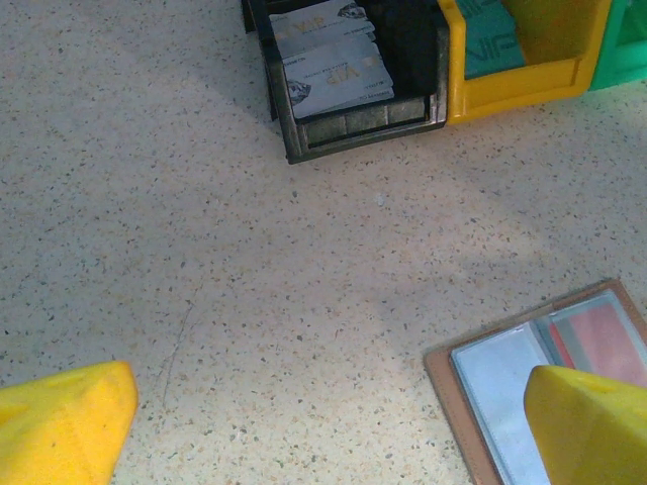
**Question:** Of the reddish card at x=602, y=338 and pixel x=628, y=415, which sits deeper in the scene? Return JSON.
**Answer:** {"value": "reddish card at x=602, y=338"}

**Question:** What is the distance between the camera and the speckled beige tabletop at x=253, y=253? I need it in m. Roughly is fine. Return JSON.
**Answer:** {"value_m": 0.28}

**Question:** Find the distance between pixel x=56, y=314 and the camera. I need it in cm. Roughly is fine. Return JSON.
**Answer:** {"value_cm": 26}

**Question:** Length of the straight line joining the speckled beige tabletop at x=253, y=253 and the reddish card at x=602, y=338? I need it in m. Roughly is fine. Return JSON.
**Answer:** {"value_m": 0.25}

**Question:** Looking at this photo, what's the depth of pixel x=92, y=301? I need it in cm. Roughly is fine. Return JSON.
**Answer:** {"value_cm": 27}

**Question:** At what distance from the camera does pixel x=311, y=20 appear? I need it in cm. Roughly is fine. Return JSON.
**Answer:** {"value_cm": 33}

